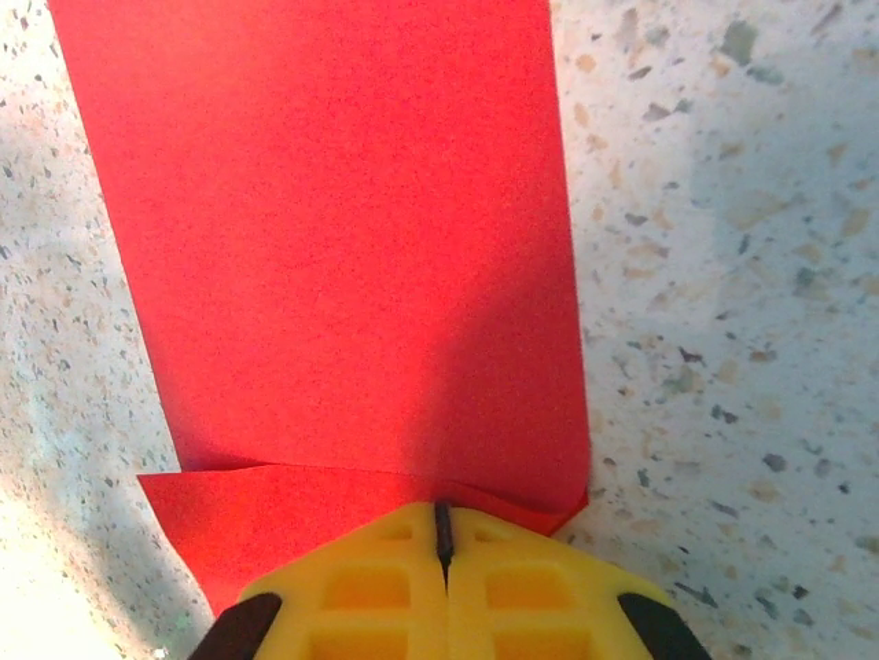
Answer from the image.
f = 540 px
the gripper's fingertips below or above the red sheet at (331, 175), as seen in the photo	below
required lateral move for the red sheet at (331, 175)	left
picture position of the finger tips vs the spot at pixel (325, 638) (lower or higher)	higher
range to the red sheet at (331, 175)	3.4 inches
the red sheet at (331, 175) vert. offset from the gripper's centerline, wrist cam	up: 2.2 inches
